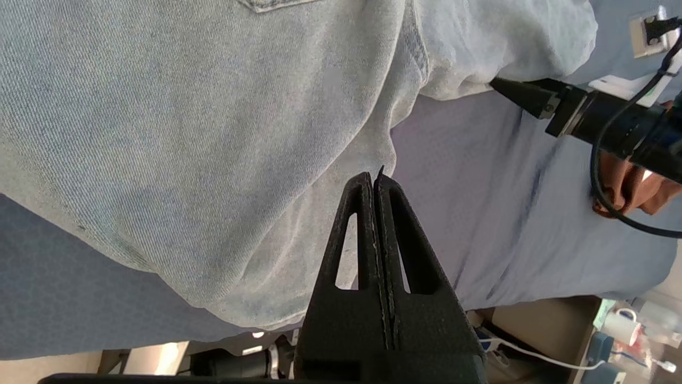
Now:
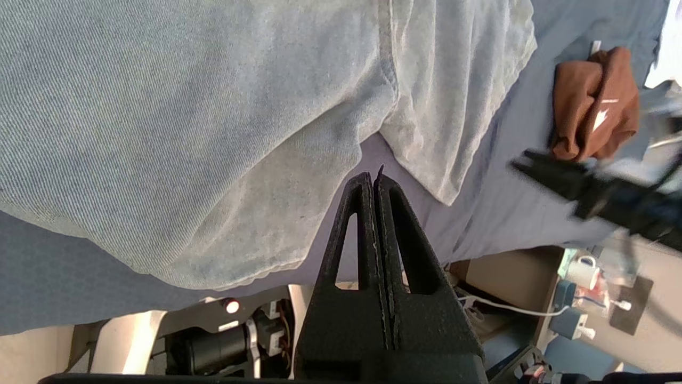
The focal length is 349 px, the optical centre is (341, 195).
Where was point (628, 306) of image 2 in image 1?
[673, 368]
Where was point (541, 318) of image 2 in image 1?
[573, 371]
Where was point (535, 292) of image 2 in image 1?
[568, 343]
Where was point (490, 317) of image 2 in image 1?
[516, 363]
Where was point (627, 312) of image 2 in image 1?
[671, 374]
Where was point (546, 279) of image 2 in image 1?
[581, 331]
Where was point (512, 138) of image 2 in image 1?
[555, 189]
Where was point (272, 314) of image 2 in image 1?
[294, 341]
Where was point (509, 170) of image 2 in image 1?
[550, 219]
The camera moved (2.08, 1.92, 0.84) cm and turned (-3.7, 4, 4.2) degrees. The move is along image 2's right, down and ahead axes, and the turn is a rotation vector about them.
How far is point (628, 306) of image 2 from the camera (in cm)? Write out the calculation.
In image 1: (673, 368)
Lens distortion: small
Corrected for the turn = (673, 368) rotated by (3.7, -4, -4.2) degrees = (632, 310)
Disparity in x = 632 − 628 = 4 px, too small to triangulate
Estimated depth ≈ 134.6 cm
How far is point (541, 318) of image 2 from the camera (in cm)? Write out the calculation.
In image 1: (573, 371)
Lens distortion: small
Corrected for the turn = (573, 371) rotated by (3.7, -4, -4.2) degrees = (544, 322)
Disparity in y = 322 − 318 = 4 px, too small to triangulate
Estimated depth ≈ 135.7 cm
